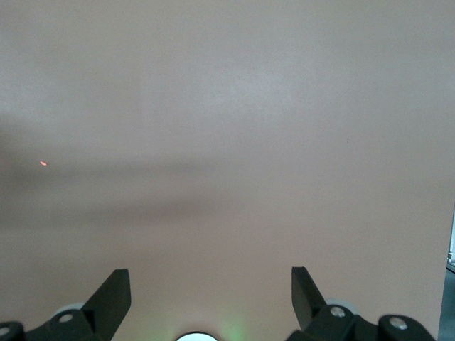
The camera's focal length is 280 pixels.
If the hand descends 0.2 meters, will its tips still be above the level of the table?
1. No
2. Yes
2
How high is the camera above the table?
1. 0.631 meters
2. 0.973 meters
1
